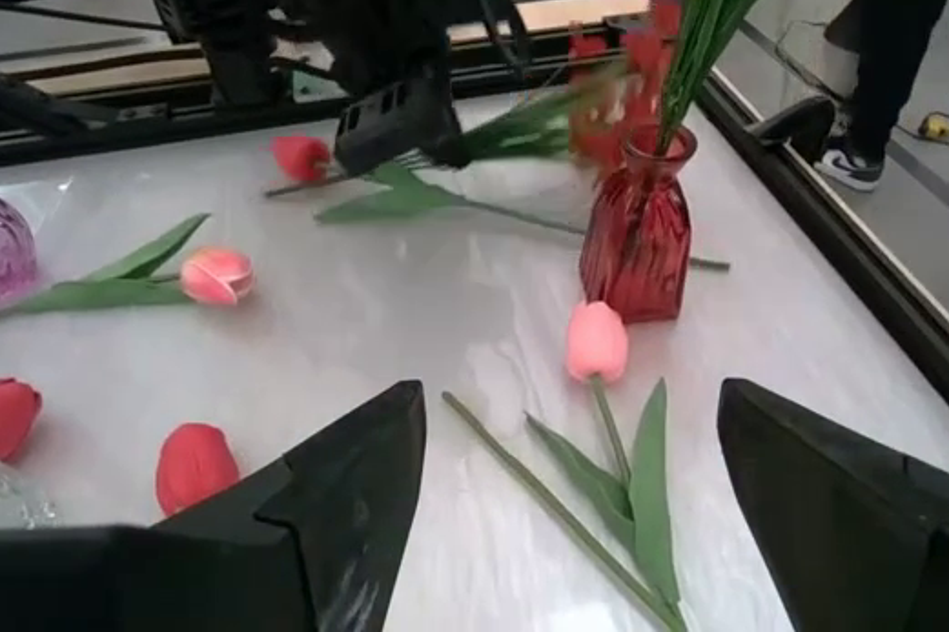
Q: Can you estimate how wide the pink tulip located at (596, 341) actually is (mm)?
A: 33 millimetres.
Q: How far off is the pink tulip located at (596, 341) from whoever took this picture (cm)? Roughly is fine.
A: 31 centimetres.
